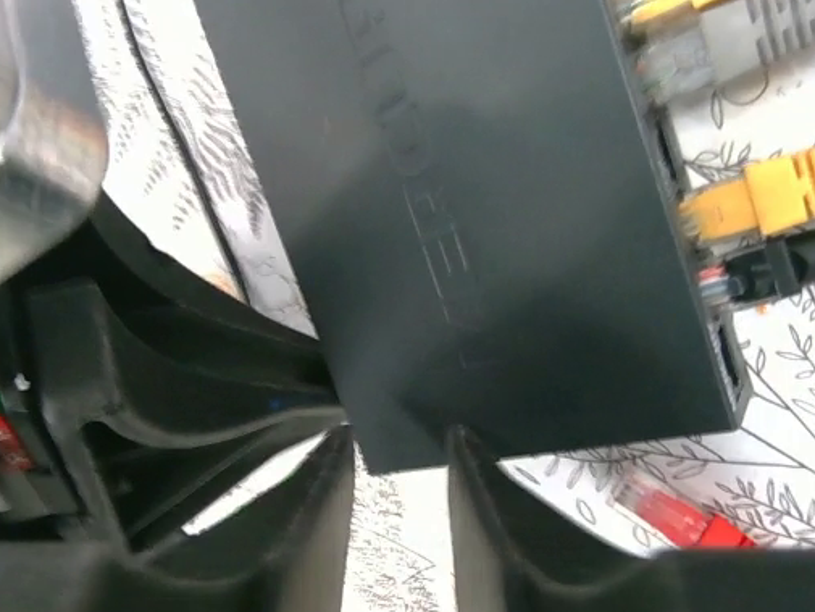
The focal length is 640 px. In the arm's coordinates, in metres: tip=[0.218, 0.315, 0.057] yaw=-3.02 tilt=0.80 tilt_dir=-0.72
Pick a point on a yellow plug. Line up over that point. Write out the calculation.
Yellow plug: pixel (780, 194)
Going straight down, the gripper lands at: (433, 420)
Error right in the picture: about 0.067 m
Error up in the picture: about 0.057 m
Picture right, in the arm's axes = (cos(yaw), sin(yaw)) = (cos(-3.02), sin(-3.02)) = (-0.993, -0.121)
Picture up, in the arm's axes = (-sin(yaw), cos(yaw)) = (0.121, -0.993)
Move = error right * picture right + error up * picture up = 0.067 * (-0.993, -0.121) + 0.057 * (0.121, -0.993) = (-0.060, -0.065) m
New position = tip + move = (0.218, 0.315) + (-0.060, -0.065) = (0.158, 0.250) m
Distance to move = sqrt((-0.060)^2 + (-0.065)^2) = 0.088 m
Lined up before moving (within 0.02 m)? 0.088 >= 0.02, so no
